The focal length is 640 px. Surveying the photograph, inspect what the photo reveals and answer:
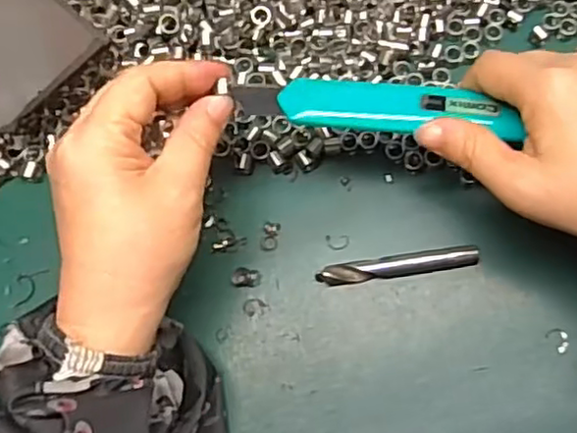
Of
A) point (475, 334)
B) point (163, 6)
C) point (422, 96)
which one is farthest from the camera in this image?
point (163, 6)

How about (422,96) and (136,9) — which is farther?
(136,9)

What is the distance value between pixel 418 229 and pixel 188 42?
0.158m

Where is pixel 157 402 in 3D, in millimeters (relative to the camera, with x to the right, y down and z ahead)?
(-51, 76, 284)

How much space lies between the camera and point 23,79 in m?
0.332

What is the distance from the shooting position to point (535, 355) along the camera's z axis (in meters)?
0.302

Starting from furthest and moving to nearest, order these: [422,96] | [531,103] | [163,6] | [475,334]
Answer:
[163,6]
[475,334]
[422,96]
[531,103]

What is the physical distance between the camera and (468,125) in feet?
0.857

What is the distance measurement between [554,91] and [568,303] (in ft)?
0.389

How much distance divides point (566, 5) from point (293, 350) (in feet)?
0.786

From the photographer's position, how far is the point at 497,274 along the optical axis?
1.032 ft

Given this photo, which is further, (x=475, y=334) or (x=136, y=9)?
(x=136, y=9)

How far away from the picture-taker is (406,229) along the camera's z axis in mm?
330

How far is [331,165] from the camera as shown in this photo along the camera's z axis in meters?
0.343

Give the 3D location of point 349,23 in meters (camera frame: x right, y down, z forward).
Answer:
(0.035, -0.108, 0.353)

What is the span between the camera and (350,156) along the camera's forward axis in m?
0.342

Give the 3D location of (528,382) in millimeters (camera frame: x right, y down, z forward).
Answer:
(116, 80, 299)

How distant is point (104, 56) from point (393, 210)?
172mm

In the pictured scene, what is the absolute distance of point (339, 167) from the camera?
1.122 ft

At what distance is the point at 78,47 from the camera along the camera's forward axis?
331 mm

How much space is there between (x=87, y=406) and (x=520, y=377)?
18.8 cm

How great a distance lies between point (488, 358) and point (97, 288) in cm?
17.8
